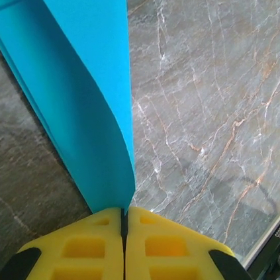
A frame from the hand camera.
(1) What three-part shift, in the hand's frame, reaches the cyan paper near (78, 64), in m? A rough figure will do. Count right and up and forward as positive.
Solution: [-0.01, 0.06, 0.00]
